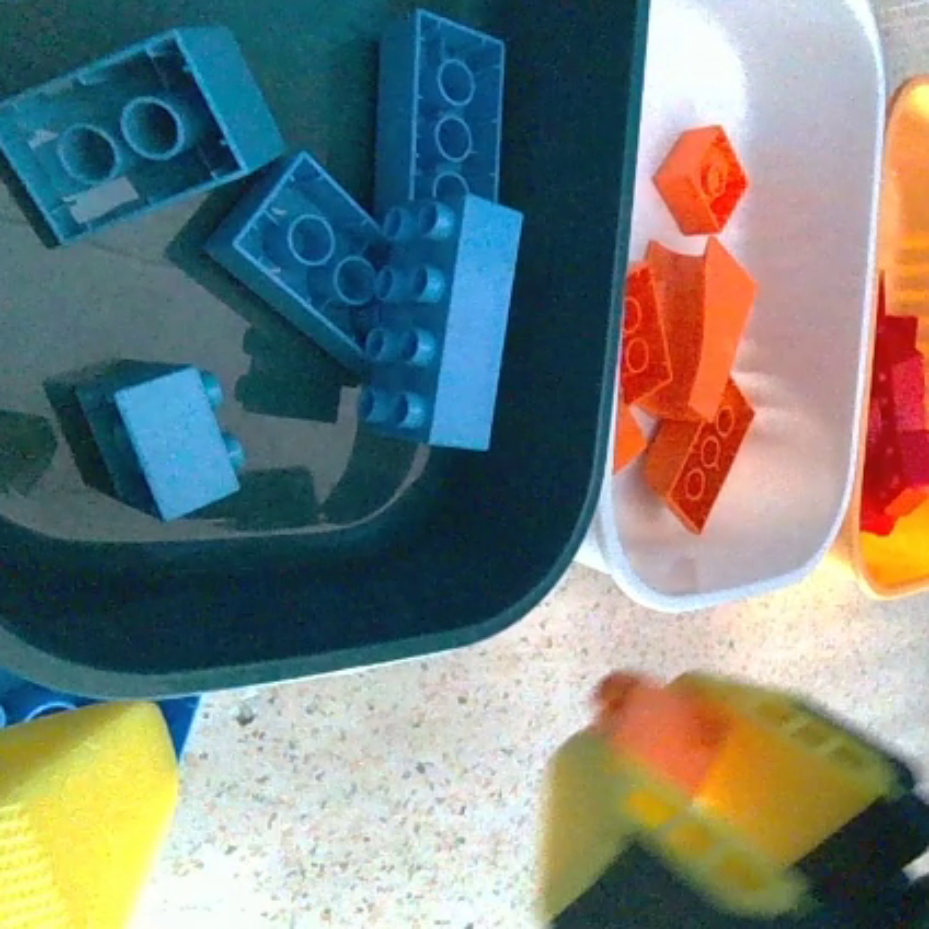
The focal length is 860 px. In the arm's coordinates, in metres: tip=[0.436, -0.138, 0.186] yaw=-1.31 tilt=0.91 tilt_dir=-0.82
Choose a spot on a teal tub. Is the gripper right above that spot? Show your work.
Teal tub: at (316, 614)
Where the gripper would land: (83, 537)
Error right in the picture: about 0.040 m
Error up in the picture: about -0.020 m
Picture right, in the arm's axes = (cos(yaw), sin(yaw)) = (cos(-1.31), sin(-1.31)) = (0.258, -0.966)
Picture up, in the arm's axes = (-sin(yaw), cos(yaw)) = (0.966, 0.258)
Move = error right * picture right + error up * picture up = 0.040 * (0.258, -0.966) + (-0.020) * (0.966, 0.258) = (-0.009, -0.044) m
New position = tip + move = (0.436, -0.138) + (-0.009, -0.044) = (0.427, -0.182) m
Length of the move = sqrt((-0.009)^2 + (-0.044)^2) = 0.045 m
Lined up (within 0.02 m)? 0.045 >= 0.02, so no
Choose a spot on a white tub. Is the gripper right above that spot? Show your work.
White tub: at (798, 132)
Where the gripper would land: (83, 537)
Error right in the picture: about 0.281 m
Error up in the picture: about 0.142 m
Picture right, in the arm's axes = (cos(yaw), sin(yaw)) = (cos(-1.31), sin(-1.31)) = (0.258, -0.966)
Picture up, in the arm's axes = (-sin(yaw), cos(yaw)) = (0.966, 0.258)
Move = error right * picture right + error up * picture up = 0.281 * (0.258, -0.966) + 0.142 * (0.966, 0.258) = (0.210, -0.235) m
New position = tip + move = (0.436, -0.138) + (0.210, -0.235) = (0.646, -0.373) m
Length of the move = sqrt(0.210^2 + (-0.235)^2) = 0.315 m
Lined up (within 0.02 m)? 0.315 >= 0.02, so no
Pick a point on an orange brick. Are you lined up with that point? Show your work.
Orange brick: at (678, 735)
Where the gripper would land: (83, 537)
Error right in the picture: about 0.115 m
Error up in the picture: about -0.059 m
Picture right, in the arm's axes = (cos(yaw), sin(yaw)) = (cos(-1.31), sin(-1.31)) = (0.258, -0.966)
Picture up, in the arm's axes = (-sin(yaw), cos(yaw)) = (0.966, 0.258)
Move = error right * picture right + error up * picture up = 0.115 * (0.258, -0.966) + (-0.059) * (0.966, 0.258) = (-0.027, -0.126) m
New position = tip + move = (0.436, -0.138) + (-0.027, -0.126) = (0.409, -0.264) m
Length of the move = sqrt((-0.027)^2 + (-0.126)^2) = 0.129 m
Lined up (within 0.02 m)? 0.129 >= 0.02, so no
